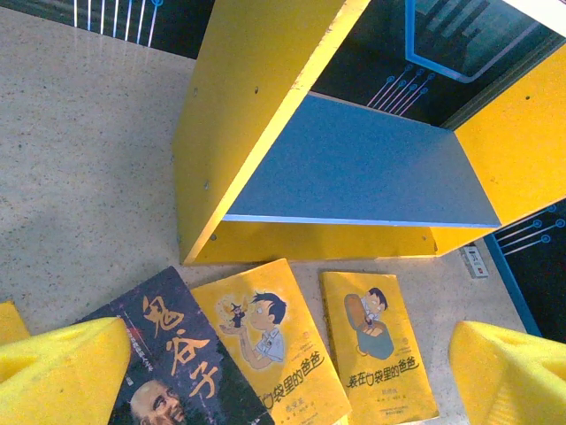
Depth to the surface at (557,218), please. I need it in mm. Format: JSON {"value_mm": 723}
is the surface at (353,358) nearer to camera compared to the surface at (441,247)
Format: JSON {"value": true}
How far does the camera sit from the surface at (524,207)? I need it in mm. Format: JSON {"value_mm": 545}
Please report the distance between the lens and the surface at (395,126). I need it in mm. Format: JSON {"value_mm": 561}
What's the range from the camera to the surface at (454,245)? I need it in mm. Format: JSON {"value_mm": 650}
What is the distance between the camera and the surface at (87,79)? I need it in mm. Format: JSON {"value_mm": 506}
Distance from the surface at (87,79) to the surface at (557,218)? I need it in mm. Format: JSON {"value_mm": 923}
